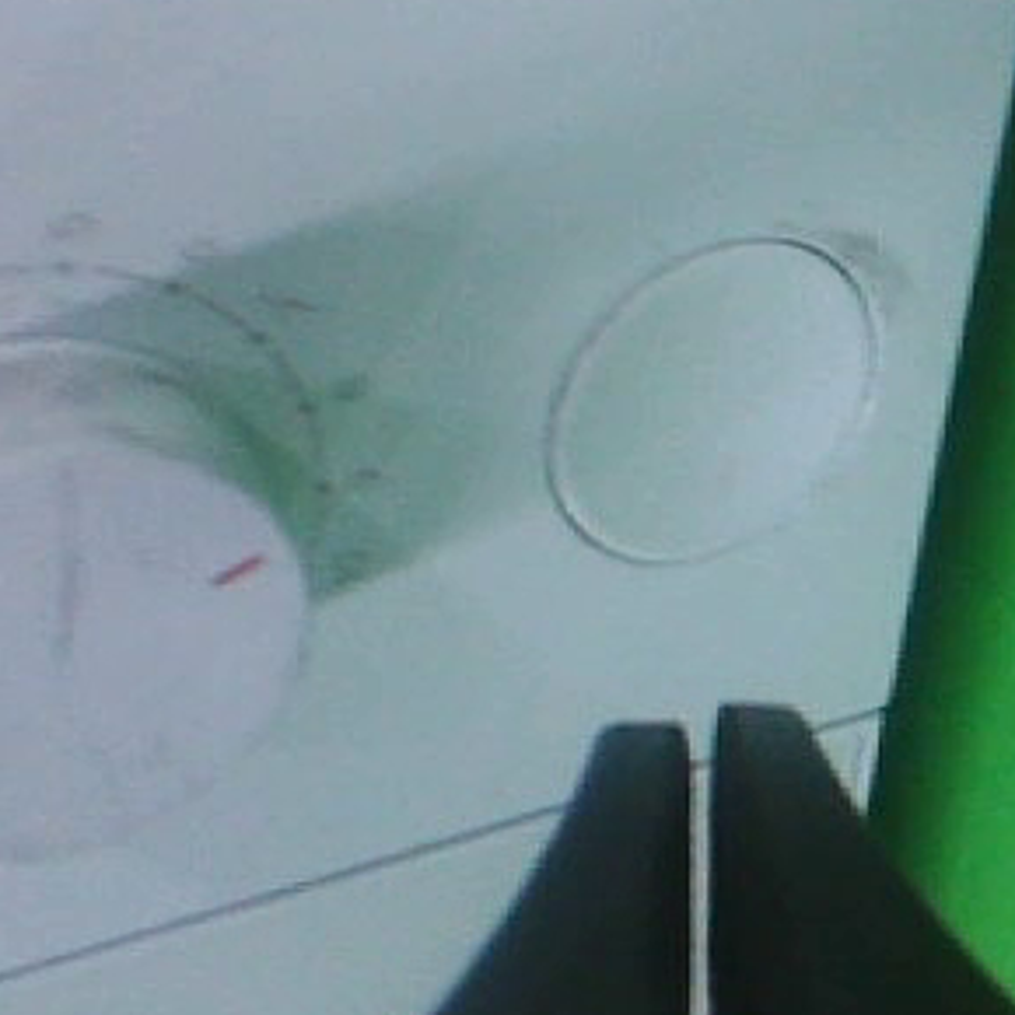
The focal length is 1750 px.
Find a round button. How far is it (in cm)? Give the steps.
Pixel: (715, 400)
Edge pixels: (579, 537), (849, 267)
Size in pixels = sqrt((849 - 579)**2 + (537 - 267)**2) = 382 px
True size ~ 3.6 cm
Depth = focal length * true size / size in pixels = 1750 * 3.6 / 382 = 16.5 cm
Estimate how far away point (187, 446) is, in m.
0.127
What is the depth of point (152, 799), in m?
0.137
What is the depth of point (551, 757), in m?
0.178
